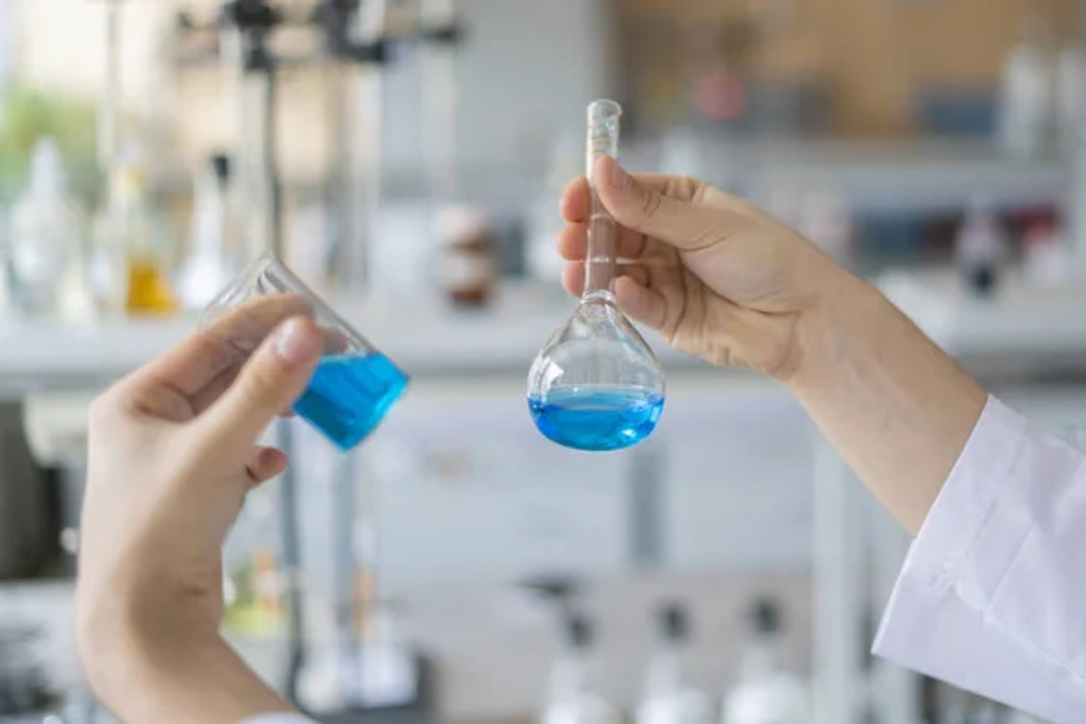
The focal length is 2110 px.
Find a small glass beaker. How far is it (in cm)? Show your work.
Position in the image: (342, 362)
Endpoints: (248, 266), (381, 422)
Span in pixels = sqrt((381 - 248)**2 + (422 - 266)**2) = 205 px
True span ~ 8.3 cm
Distance = focal length * true span / span in pixels = 2110 * 8.3 / 205 = 85.4 cm
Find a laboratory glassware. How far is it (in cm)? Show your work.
Position in the image: (598, 342)
Endpoints: (594, 447), (605, 100)
Span in pixels = sqrt((605 - 594)**2 + (447 - 100)**2) = 347 px
True span ~ 14.1 cm
Distance = focal length * true span / span in pixels = 2110 * 14.1 / 347 = 85.7 cm
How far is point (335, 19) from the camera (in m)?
1.168
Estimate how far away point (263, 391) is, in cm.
75.5
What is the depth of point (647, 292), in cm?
93.0
